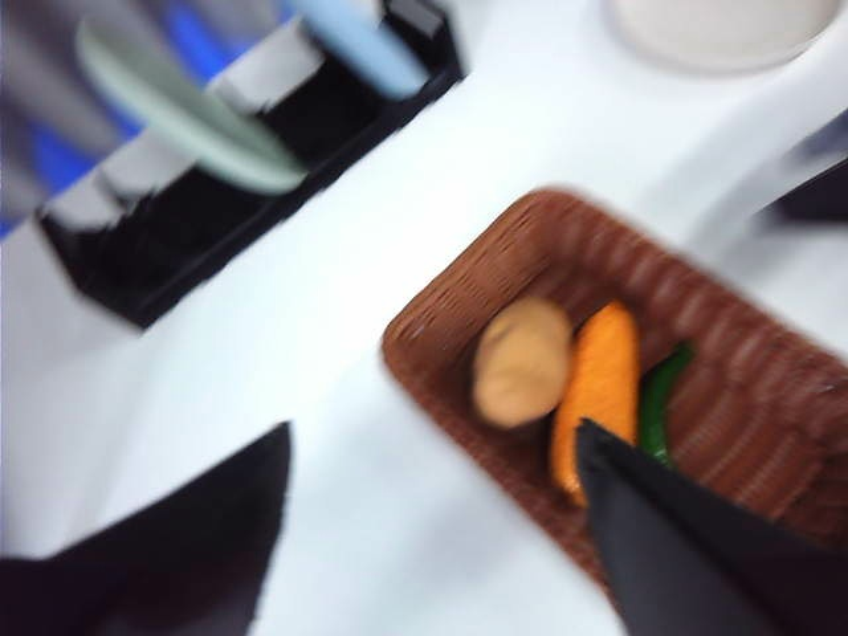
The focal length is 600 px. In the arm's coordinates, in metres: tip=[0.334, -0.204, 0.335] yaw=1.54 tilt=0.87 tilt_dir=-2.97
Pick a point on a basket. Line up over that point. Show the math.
Basket: pixel (742, 384)
Where the gripper would land: (545, 573)
Offset right in the picture ~ 0.142 m
Offset up in the picture ~ 0.111 m
Picture right, in the arm's axes = (cos(yaw), sin(yaw)) = (cos(1.54), sin(1.54)) = (0.031, 1.000)
Picture up, in the arm's axes = (-sin(yaw), cos(yaw)) = (-1.000, 0.031)
Move = offset right * picture right + offset up * picture up = 0.142 * (0.031, 1.000) + 0.111 * (-1.000, 0.031) = (-0.107, 0.145) m
Target = tip + move = (0.334, -0.204) + (-0.107, 0.145) = (0.227, -0.059) m
Distance to move = sqrt((-0.107)**2 + 0.145**2) = 0.180 m
Lined up to begin with (within 0.02 m)? 0.180 >= 0.02, so no
